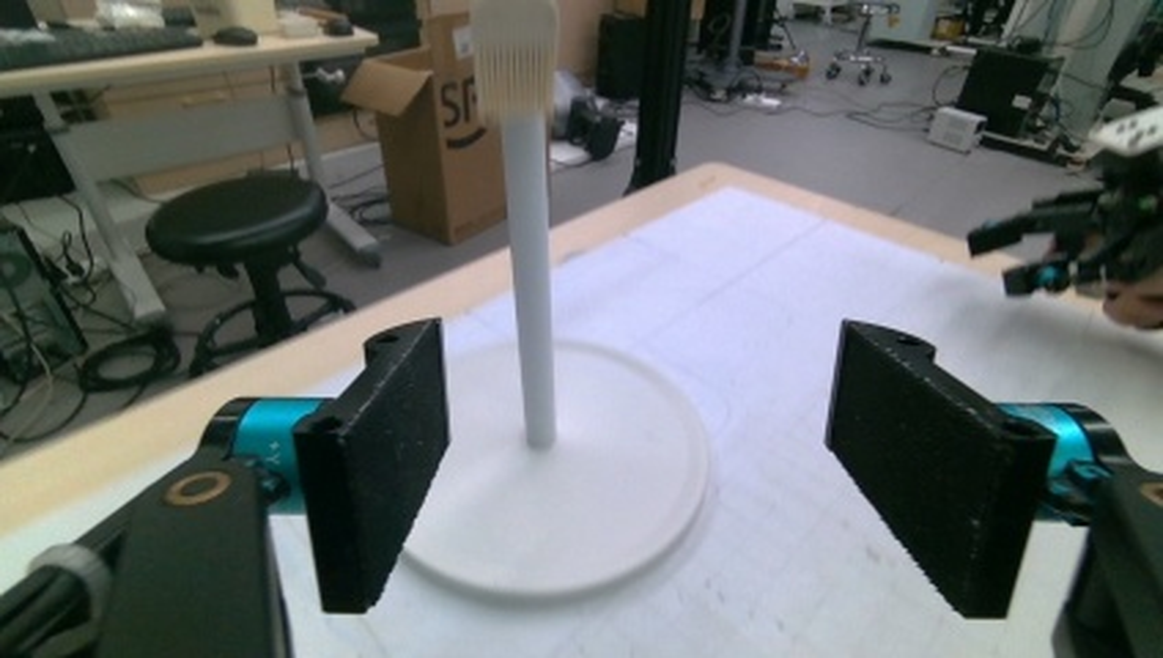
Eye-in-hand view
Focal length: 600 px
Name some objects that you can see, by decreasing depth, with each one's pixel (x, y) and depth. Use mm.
brown cardboard box: [950, 28]; 4815 mm
white power adapter box: [961, 130]; 2909 mm
brown cardboard box: [445, 182]; 1835 mm
white desk: [91, 154]; 1552 mm
black computer mouse: [341, 26]; 1505 mm
black computer mouse: [229, 37]; 1357 mm
black computer keyboard: [97, 45]; 1253 mm
black round stool: [253, 223]; 1081 mm
white desk: [736, 286]; 550 mm
white round stand: [624, 478]; 350 mm
beige brush: [514, 39]; 228 mm

